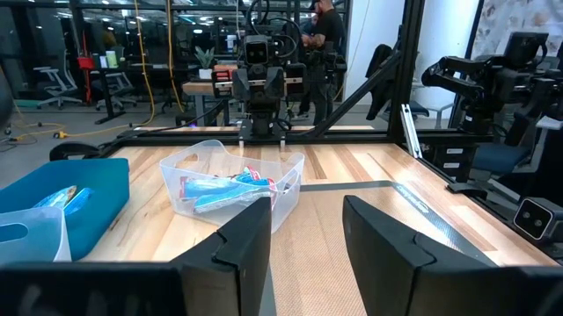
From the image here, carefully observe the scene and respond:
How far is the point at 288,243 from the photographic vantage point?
37.6cm

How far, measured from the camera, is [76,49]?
384.7 cm

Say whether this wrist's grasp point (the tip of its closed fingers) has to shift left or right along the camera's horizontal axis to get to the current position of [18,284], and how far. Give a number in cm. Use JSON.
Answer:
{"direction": "left", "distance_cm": 4.3}

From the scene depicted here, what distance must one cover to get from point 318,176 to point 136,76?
404.7 centimetres

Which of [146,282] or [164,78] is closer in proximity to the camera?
[146,282]

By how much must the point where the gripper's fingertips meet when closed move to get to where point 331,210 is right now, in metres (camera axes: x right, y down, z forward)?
(0.066, 0.060, 0.347)

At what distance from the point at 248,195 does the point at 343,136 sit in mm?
467

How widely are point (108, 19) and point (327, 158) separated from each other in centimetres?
422.5

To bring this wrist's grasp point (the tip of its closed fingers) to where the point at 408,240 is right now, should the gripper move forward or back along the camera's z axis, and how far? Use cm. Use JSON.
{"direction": "back", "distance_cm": 4.0}

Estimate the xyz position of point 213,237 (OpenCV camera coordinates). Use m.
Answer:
(-0.018, 0.019, 0.072)

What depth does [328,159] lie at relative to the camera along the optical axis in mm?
664

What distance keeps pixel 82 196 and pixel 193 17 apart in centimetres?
388.7

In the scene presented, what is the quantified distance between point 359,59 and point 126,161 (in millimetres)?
3665

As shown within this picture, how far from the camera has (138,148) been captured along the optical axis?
71.5 cm

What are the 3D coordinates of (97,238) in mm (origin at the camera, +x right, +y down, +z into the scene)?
(-244, 101, 369)

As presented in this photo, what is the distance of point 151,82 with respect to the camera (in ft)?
12.270

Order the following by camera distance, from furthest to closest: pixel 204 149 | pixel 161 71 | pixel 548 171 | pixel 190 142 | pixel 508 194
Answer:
pixel 161 71 > pixel 508 194 > pixel 548 171 > pixel 190 142 > pixel 204 149

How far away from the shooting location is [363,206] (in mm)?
94

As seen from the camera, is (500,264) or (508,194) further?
(508,194)

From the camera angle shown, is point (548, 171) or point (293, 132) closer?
point (293, 132)

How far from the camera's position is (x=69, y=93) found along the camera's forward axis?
13.488 feet

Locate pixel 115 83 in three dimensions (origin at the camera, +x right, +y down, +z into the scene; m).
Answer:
(-2.305, -1.059, 3.874)

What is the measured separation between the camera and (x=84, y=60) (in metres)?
3.594

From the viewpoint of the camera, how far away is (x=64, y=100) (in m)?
4.192

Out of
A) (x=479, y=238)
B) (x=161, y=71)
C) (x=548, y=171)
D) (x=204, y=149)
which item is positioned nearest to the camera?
(x=479, y=238)

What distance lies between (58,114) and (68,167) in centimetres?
473.1

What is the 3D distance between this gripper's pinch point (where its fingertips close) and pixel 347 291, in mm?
234
